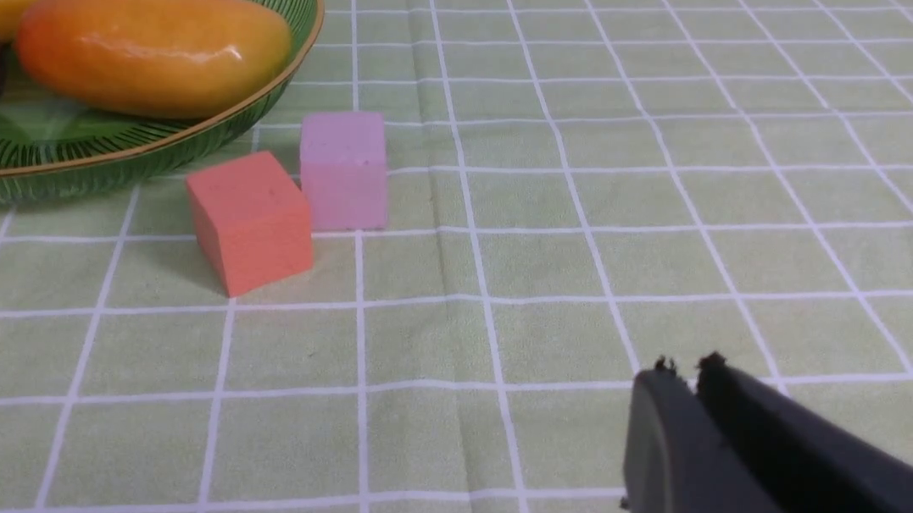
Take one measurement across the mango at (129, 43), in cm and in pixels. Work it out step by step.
Actual size ≈ 12.0 cm
Edge pixels: (20, 21), (277, 74)
Apparent size = √((277 − 20)² + (74 − 21)²) = 262 px
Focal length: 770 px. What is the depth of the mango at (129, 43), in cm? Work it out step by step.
Distance from the camera = focal length × actual size / apparent size = 770 × 12.0 / 262 = 35.3 cm
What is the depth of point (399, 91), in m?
0.401
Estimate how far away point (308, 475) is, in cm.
23.8
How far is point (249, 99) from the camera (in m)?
0.318
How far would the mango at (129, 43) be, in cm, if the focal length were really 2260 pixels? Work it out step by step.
Distance from the camera = focal length × actual size / apparent size = 2260 × 12.0 / 262 = 103.5 cm
